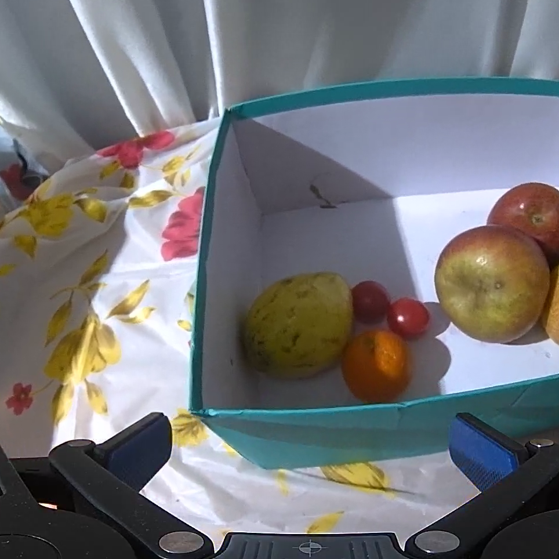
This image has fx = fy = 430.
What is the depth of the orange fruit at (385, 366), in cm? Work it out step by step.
Physical span: about 3.9 cm
Endpoints: (341, 366), (410, 366)
Apparent span = 410 - 341 = 69 px
Distance = focal length * physical span / apparent span = 430 * 3.9 / 69 = 24.3 cm
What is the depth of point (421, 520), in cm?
21.7
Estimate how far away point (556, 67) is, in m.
0.401
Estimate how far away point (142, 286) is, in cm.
33.2
